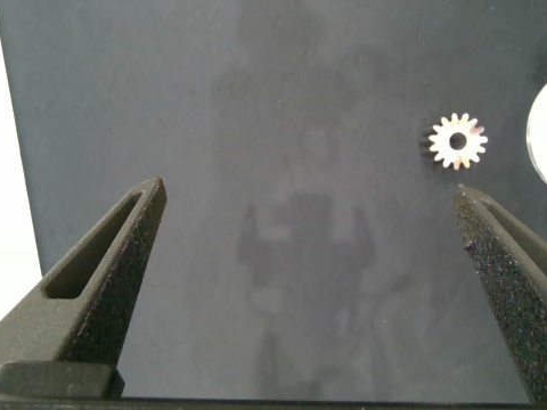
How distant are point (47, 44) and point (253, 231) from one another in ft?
0.953

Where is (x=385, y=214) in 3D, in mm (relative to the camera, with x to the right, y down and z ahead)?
(112, 10, 368)

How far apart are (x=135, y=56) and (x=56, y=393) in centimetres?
38.1

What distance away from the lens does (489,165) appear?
1.169 feet

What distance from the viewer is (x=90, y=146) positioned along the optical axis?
388 millimetres

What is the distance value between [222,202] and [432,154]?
214 millimetres

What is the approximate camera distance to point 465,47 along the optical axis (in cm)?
35.1

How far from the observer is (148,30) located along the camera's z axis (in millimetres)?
375

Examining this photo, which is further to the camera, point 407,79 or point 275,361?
point 275,361

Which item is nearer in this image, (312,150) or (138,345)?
(312,150)

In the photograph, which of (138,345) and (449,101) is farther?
(138,345)

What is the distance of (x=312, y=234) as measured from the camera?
37.6 centimetres

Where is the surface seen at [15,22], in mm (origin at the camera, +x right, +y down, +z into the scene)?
(-270, -192, 386)

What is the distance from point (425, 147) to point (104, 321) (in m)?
0.346

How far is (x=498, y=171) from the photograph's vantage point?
1.168ft

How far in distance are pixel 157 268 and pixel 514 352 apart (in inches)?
13.91

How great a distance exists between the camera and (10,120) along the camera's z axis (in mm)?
393

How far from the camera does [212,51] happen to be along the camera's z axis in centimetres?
37.1

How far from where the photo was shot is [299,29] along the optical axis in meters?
0.363

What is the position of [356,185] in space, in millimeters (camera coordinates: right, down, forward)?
(83, -20, 369)

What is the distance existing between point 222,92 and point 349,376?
0.319m
